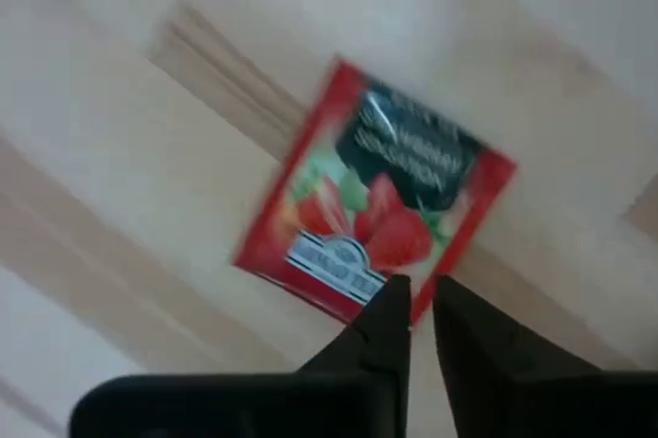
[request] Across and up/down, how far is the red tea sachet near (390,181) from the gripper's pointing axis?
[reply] 0.8 cm left and 2.3 cm up
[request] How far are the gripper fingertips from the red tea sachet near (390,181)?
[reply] about 3.6 cm
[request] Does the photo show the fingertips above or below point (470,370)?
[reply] above
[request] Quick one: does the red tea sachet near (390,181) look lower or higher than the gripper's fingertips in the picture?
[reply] higher
